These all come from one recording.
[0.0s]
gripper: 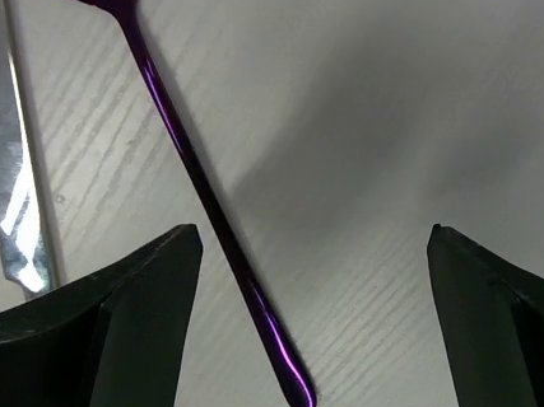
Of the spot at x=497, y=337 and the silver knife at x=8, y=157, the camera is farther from the silver knife at x=8, y=157.
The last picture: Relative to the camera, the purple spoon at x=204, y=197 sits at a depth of 0.167 meters.
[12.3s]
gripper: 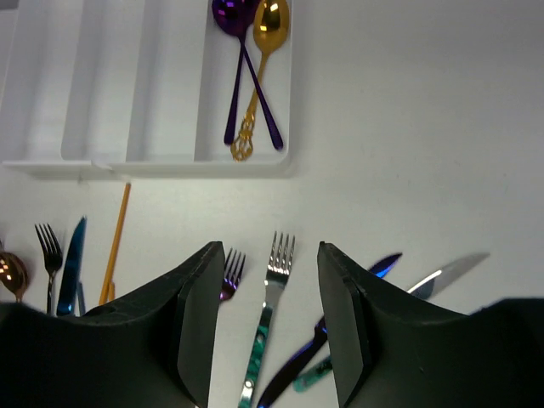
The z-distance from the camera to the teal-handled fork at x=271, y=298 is 0.353 meters.
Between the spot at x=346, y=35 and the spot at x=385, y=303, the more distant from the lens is the spot at x=346, y=35.
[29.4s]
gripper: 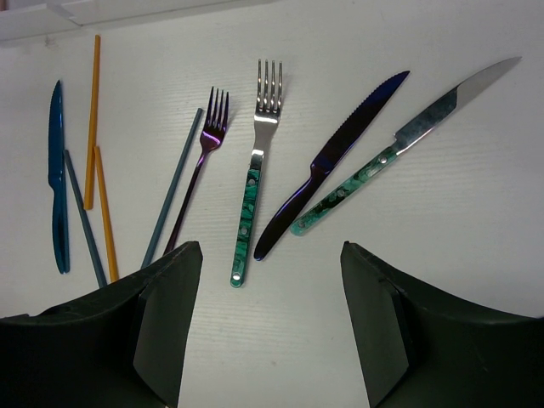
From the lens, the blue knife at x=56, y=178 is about 0.372 meters away.
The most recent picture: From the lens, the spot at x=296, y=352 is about 0.319 meters away.
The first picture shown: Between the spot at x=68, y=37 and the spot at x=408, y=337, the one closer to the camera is the spot at x=68, y=37.
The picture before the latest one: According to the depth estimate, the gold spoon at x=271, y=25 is 0.381 meters from the camera.
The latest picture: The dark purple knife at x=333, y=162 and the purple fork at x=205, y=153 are 0.125 meters apart.
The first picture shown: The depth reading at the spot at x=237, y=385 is 0.193 meters.
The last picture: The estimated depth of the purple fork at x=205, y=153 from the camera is 0.330 meters.
